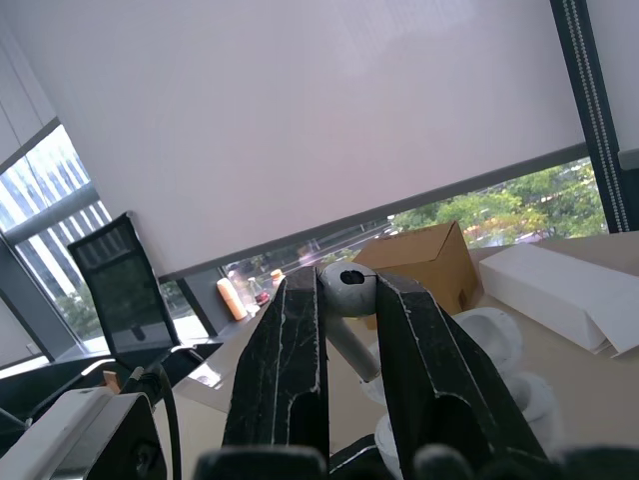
greater camera distance (the surface at 398,103, the white earbud near 347,286) ... surface at 398,103
the surface at 430,337–the surface at 40,450 distance (m) ... 0.11
the surface at 367,98 distance from viewpoint (m) ... 0.79
depth to the surface at 340,85 (m) ... 0.81
the surface at 430,337 camera range (m) ... 0.07
